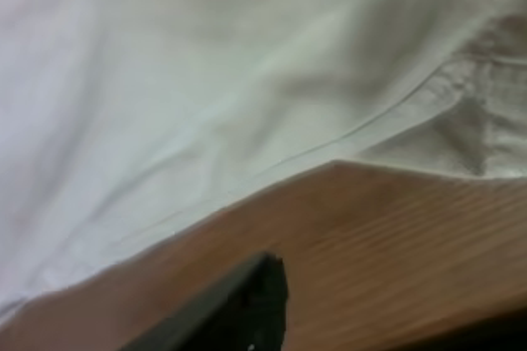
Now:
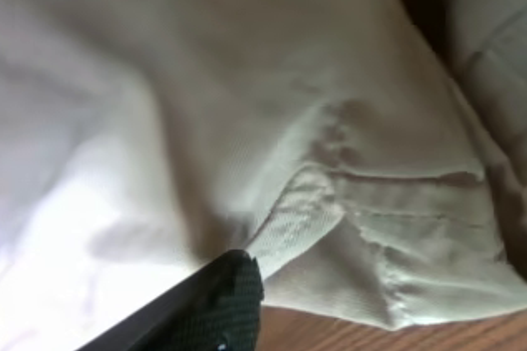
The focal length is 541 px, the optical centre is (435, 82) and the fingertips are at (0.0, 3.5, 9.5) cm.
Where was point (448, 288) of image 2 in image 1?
out of view
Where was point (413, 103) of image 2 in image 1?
out of view
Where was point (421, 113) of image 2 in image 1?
out of view
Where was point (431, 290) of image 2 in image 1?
[518, 150]
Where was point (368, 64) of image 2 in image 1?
out of view
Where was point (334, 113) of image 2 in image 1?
[495, 23]
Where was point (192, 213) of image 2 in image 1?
[366, 74]
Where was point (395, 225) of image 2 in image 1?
[518, 96]
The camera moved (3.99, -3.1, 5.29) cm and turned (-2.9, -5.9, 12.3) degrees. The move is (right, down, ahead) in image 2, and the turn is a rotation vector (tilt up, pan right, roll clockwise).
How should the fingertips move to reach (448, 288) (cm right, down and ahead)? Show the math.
Match in image 1: out of view, so can't triangulate
Depth ≈ 9.4 cm
Right of the camera = (x − centre x) × depth / focal length = (448 − 435) × 9.4 / 541 = 0.2 cm
Down from the camera = (y − centre y) × depth / focal length = (288 − 82) × 9.4 / 541 = 3.6 cm
From the fingertips = (right, down, depth) − fingertips = (0.2, 3.6, 9.4) − (0.0, 3.5, 9.5) = (0.2, 0.1, -0.1) cm
Would the fingertips close on that exact spot? yes
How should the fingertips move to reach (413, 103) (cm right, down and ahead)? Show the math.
Match in image 1: out of view, so can't triangulate
Depth ≈ 8.1 cm
Right of the camera = (x − centre x) × depth / focal length = (413 − 435) × 8.1 / 541 = -0.3 cm
Down from the camera = (y − centre y) × depth / focal length = (103 − 82) × 8.1 / 541 = 0.3 cm
From the fingertips = (right, down, depth) − fingertips = (-0.3, 0.3, 8.1) − (0.0, 3.5, 9.5) = (-0.3, -3.2, -1.4) cm
Would the fingertips close on that exact spot? no
